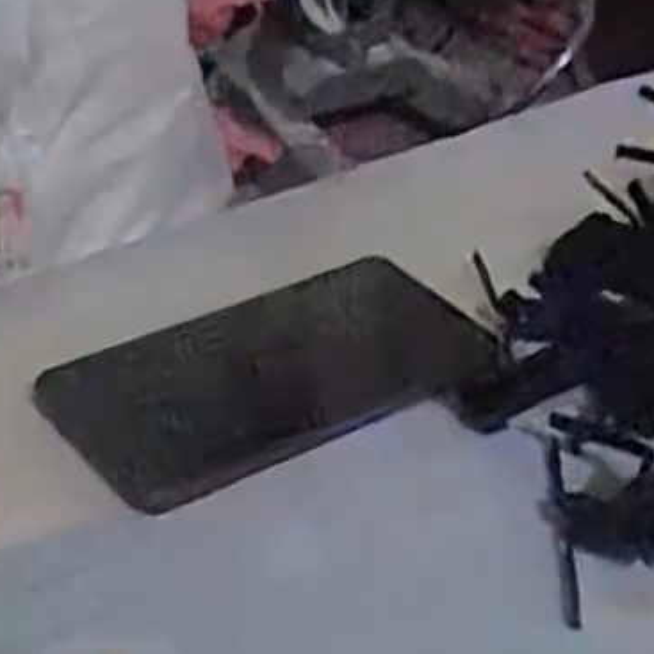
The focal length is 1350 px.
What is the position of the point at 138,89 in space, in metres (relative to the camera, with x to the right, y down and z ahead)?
(-0.150, -0.187, 1.071)

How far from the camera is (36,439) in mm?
453

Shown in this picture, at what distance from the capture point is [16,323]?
50.8 cm

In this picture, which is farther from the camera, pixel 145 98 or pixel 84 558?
pixel 145 98

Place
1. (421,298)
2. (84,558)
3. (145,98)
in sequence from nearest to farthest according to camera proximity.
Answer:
(84,558), (421,298), (145,98)

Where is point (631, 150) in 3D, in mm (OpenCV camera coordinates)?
(139, -80, 632)

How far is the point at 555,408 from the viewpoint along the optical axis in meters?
0.497

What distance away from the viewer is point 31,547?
0.421 meters

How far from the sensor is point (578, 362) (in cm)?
51.3

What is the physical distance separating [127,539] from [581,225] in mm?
266

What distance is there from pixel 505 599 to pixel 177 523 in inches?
4.21

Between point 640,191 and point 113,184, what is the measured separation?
576 mm

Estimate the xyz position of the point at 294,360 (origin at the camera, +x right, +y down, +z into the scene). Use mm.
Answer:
(-12, 12, 492)

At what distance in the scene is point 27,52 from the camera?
99.5cm

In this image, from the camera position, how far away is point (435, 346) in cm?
51.5

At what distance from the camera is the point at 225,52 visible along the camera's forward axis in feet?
4.825

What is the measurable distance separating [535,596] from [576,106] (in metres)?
0.295

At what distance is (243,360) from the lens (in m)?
0.488

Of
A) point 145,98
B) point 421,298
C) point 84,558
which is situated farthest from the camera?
point 145,98

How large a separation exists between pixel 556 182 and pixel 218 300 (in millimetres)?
175

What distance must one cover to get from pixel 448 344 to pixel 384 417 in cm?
4.8

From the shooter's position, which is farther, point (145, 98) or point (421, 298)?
point (145, 98)
